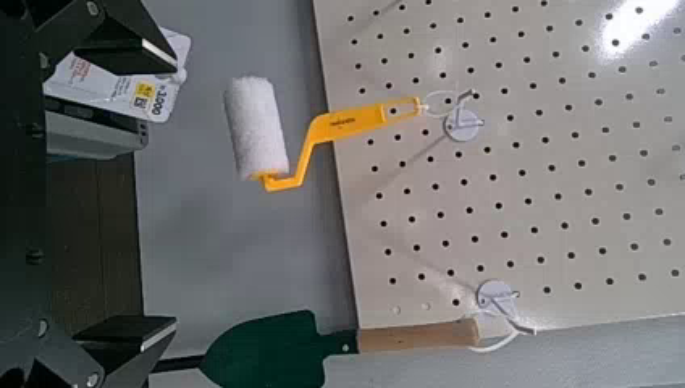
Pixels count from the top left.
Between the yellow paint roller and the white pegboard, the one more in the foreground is the yellow paint roller.
